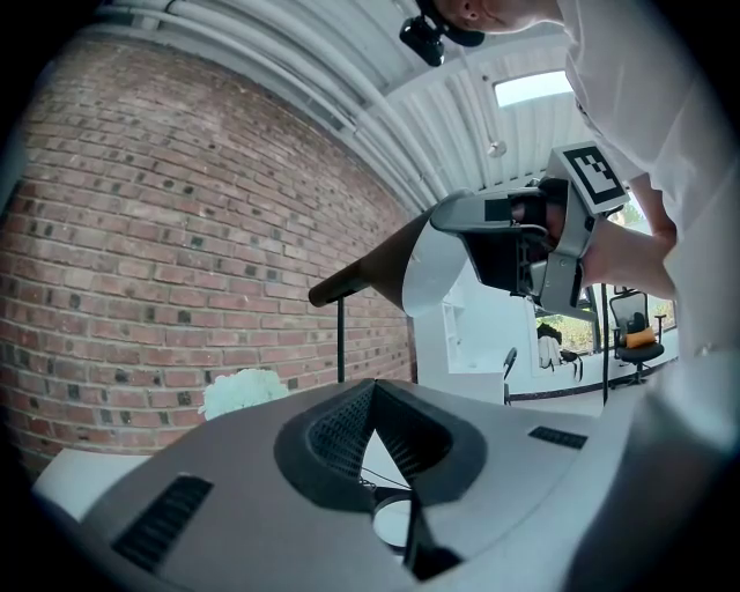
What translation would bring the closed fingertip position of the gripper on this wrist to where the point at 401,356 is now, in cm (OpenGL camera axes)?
(20.9, -41.3, -111.7)

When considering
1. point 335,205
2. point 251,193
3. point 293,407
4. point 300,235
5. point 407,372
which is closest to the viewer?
point 293,407

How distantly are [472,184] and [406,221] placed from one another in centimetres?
137.1

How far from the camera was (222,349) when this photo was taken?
0.43 meters

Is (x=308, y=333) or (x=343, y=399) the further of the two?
(x=308, y=333)

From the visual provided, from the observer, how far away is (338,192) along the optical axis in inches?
39.67

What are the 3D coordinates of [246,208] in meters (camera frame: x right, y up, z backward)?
(-0.482, 0.326, -0.552)

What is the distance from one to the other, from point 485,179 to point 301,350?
3004 mm

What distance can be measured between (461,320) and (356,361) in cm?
180.1

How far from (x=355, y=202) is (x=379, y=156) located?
0.67m

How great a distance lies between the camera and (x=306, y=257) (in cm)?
75.3

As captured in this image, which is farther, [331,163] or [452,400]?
[331,163]

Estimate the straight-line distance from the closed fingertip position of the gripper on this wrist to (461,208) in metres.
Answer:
0.16

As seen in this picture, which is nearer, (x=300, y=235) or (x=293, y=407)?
(x=293, y=407)

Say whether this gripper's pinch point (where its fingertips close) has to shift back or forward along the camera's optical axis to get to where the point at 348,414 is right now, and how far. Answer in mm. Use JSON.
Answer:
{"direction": "back", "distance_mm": 32}

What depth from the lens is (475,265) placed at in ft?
0.60

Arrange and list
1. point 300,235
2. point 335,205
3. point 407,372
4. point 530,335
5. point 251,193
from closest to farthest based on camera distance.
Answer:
1. point 251,193
2. point 300,235
3. point 335,205
4. point 407,372
5. point 530,335

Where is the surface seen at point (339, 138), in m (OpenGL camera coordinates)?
(-0.268, 1.269, -1.142)

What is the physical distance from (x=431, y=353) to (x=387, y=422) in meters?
1.26

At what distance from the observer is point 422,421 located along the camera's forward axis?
2.55 inches

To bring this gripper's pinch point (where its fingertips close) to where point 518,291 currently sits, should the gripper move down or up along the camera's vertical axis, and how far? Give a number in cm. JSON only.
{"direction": "up", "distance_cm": 5.5}

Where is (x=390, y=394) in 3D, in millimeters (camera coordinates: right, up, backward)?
(10, -56, -88)

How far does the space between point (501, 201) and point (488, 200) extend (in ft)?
0.04

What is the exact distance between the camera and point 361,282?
26.1 centimetres

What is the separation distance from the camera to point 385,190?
62.77 inches

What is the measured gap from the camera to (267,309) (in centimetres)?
57.6

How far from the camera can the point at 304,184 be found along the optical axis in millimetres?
800
